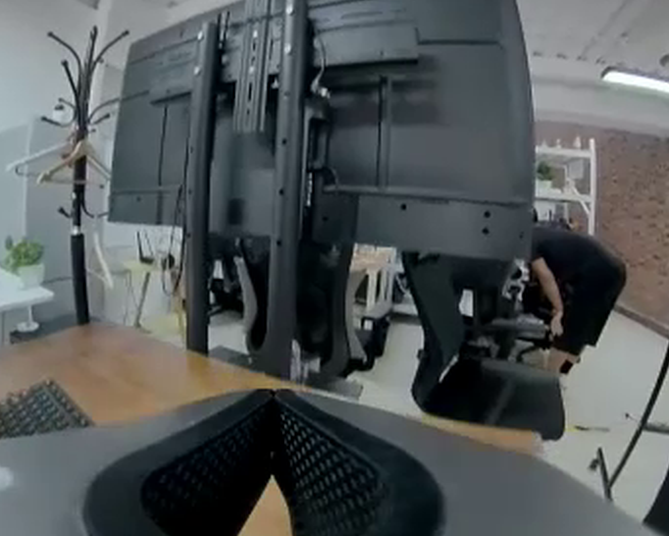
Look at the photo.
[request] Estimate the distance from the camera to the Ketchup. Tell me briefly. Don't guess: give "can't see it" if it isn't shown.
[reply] can't see it
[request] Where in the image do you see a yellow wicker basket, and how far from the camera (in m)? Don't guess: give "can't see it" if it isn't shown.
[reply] can't see it
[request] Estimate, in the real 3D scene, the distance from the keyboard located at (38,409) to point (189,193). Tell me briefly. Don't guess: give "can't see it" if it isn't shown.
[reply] About 0.48 metres apart.
